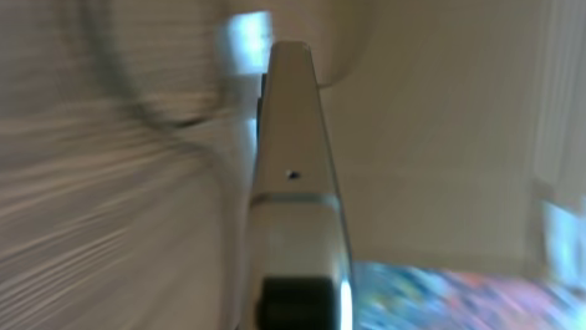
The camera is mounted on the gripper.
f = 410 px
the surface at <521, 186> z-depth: 811 millimeters
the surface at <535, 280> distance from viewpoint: 853 millimeters
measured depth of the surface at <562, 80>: 742 millimeters
